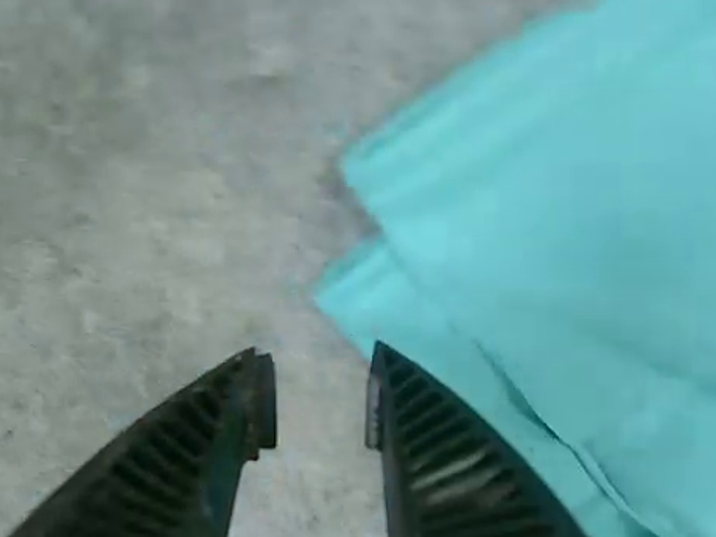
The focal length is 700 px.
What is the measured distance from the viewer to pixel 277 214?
0.562 feet

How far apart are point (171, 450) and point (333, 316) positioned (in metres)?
0.09

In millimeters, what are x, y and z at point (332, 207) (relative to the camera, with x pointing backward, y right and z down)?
(-170, -6, -15)

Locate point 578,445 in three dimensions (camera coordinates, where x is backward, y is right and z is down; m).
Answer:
(-0.203, 0.062, 0.050)

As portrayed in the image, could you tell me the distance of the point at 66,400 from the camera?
20.0cm

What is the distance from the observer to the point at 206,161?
0.17 meters

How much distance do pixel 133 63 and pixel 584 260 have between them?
11.6cm

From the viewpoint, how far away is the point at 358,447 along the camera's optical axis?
207mm

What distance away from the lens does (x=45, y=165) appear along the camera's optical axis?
0.17 m

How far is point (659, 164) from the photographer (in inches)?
6.56

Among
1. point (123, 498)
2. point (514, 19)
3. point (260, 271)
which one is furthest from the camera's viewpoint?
point (260, 271)

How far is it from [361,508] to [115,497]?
0.453 ft

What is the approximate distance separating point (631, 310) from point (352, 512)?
10.3 cm

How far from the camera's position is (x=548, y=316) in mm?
186

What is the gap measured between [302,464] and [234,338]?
4.9cm

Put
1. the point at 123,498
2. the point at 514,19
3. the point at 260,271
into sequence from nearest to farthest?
1. the point at 123,498
2. the point at 514,19
3. the point at 260,271

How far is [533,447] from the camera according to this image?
20.4cm

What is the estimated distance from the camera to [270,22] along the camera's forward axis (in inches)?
5.93

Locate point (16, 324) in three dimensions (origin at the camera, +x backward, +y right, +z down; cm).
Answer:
(-18.7, -9.3, 1.5)

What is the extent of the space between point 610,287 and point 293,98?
91mm

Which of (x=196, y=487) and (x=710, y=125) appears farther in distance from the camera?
(x=710, y=125)

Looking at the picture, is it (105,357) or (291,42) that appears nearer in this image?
(291,42)

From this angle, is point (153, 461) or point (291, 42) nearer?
point (153, 461)
